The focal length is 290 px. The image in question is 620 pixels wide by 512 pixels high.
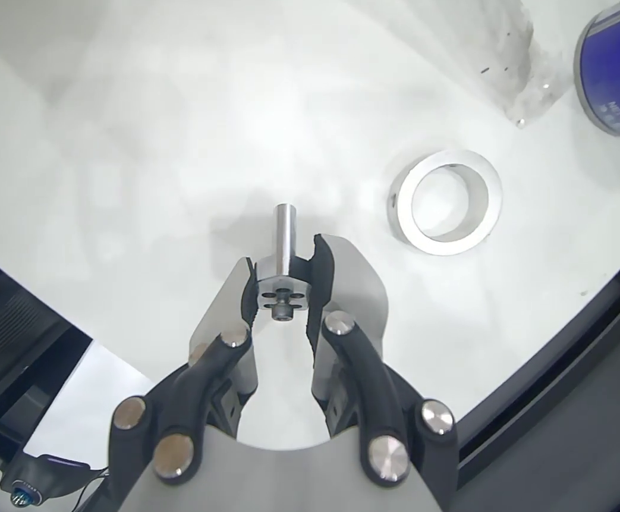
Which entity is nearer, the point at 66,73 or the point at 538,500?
the point at 66,73

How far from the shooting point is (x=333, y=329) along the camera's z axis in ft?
0.286

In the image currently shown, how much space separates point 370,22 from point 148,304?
18.7 centimetres

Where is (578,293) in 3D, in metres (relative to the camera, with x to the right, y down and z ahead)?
(0.151, 0.021, 0.159)

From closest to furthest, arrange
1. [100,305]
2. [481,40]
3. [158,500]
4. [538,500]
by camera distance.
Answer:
[158,500]
[481,40]
[100,305]
[538,500]

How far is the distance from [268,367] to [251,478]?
0.116 m

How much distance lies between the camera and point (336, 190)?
146 mm

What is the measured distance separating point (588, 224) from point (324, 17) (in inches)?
6.78

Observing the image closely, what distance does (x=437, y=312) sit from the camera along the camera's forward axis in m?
0.160

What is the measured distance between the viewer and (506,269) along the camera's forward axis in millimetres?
155

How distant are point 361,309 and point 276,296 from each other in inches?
1.46

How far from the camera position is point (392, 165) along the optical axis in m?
0.143

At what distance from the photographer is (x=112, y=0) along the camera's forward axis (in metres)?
0.126

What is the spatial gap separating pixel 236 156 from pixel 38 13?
130mm

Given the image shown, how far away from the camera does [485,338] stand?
0.163m

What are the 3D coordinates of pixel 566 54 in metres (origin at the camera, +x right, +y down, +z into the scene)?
(0.127, -0.099, 0.133)

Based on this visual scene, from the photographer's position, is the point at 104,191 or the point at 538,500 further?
the point at 538,500

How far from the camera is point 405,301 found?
15.8 cm

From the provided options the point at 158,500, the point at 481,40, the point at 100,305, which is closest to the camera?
the point at 158,500

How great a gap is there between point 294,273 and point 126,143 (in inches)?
4.51

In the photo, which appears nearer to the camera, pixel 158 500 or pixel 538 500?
pixel 158 500

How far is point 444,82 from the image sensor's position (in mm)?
135

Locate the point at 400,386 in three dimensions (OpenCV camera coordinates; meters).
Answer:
(0.025, 0.036, 0.078)
